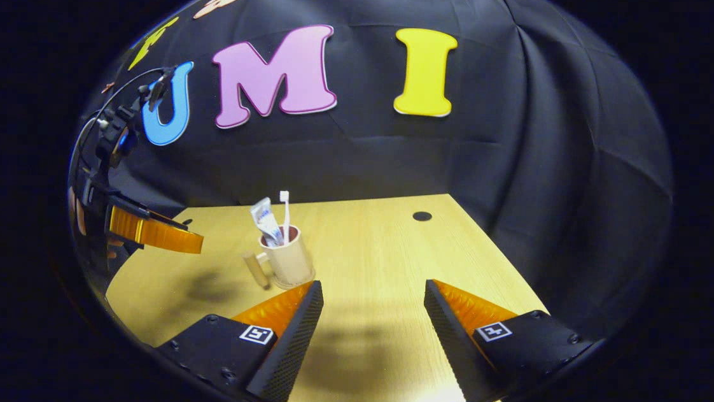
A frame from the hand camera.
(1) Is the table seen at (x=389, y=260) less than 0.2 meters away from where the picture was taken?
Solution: No.
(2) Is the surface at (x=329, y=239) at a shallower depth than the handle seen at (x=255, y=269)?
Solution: No.
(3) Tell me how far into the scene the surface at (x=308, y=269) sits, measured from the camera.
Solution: It's roughly 35.5 centimeters from the lens.
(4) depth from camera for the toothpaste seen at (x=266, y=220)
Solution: It's roughly 31.0 centimeters from the lens.
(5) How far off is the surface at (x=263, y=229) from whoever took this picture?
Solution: Approximately 30.3 centimeters.
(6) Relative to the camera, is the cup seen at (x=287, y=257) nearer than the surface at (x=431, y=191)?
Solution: Yes.
